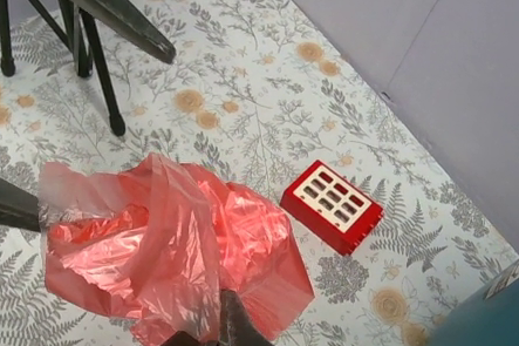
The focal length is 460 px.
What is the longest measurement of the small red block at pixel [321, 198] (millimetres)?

It's about 96 millimeters long.

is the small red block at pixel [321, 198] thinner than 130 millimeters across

Yep.

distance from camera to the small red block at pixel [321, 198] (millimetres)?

Approximately 515 millimeters.

